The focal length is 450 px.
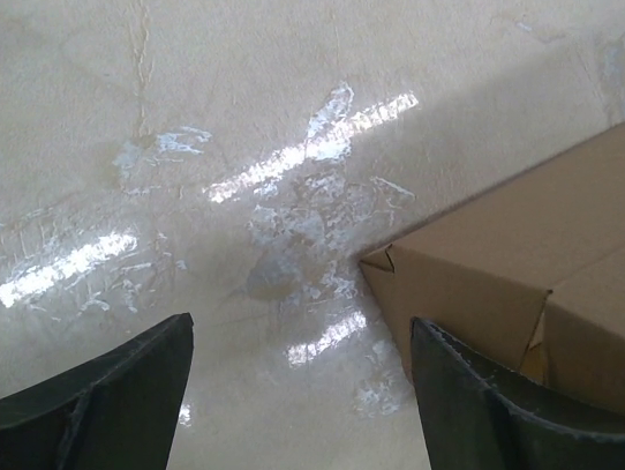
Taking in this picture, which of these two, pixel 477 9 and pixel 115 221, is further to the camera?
pixel 477 9

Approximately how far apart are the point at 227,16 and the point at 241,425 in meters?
0.199

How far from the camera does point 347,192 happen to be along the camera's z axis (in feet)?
0.750

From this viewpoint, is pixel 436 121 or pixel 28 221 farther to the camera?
pixel 436 121

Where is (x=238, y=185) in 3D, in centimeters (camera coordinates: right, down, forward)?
(-3.6, -2.4, 21.9)

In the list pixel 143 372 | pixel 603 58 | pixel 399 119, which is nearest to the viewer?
pixel 143 372

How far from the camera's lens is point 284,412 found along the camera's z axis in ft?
0.738

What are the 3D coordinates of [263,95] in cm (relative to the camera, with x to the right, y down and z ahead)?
(-2.4, -6.7, 22.1)

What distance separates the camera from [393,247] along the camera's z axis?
0.185 metres

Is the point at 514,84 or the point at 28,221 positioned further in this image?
the point at 514,84

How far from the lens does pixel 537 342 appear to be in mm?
107

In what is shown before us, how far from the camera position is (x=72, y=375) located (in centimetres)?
9.3

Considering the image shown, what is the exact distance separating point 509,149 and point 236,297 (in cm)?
16.6

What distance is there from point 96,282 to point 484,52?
229 mm

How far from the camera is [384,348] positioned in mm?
234

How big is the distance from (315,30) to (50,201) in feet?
0.488

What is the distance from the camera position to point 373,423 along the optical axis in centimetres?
23.3

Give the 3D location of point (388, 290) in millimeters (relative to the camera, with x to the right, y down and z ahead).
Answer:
(35, 26, 206)

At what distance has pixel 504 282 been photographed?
0.382ft

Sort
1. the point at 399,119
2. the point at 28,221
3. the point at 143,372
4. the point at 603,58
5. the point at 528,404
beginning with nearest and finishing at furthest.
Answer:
the point at 528,404
the point at 143,372
the point at 28,221
the point at 399,119
the point at 603,58

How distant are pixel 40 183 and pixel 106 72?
0.058 meters

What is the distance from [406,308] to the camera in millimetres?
191

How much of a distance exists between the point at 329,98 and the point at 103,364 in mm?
169
